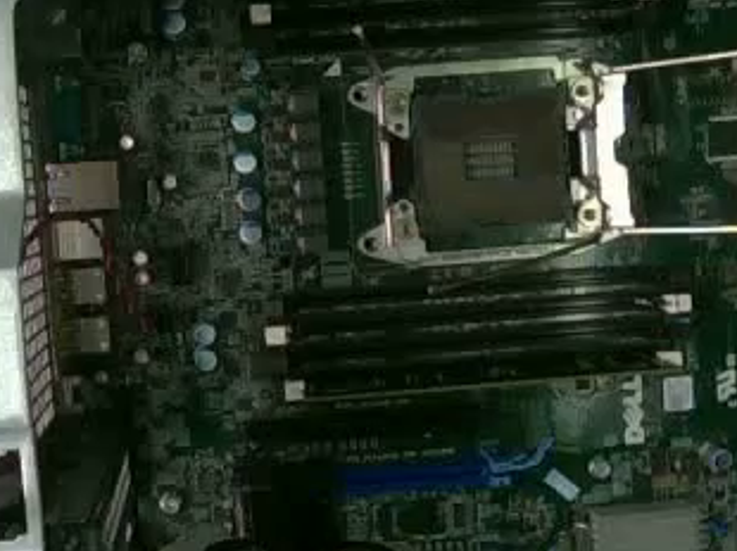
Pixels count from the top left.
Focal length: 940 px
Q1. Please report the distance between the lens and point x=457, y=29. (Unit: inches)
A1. about 14.0in

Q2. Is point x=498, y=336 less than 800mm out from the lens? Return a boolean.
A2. true

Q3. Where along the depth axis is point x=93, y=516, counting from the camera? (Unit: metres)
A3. about 0.257m

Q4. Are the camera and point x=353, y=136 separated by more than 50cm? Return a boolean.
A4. false

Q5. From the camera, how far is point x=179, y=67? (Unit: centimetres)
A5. about 34.1cm

